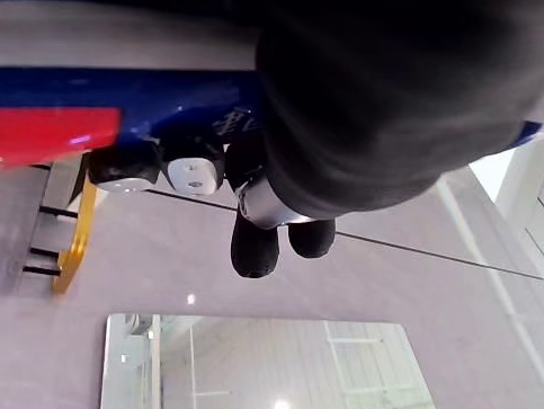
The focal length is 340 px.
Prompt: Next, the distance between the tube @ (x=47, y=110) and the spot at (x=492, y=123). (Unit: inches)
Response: Around 3.4 in.

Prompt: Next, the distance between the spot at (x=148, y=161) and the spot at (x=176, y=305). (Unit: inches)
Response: Around 15.1 in.

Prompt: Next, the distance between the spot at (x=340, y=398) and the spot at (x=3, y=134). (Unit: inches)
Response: Around 22.7 in.

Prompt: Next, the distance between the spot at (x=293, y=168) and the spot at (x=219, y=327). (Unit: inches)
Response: Around 16.7 in.

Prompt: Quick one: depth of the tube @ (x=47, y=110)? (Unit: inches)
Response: Around 2.7 in.

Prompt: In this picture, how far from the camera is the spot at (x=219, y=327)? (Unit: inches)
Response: Around 18.2 in.

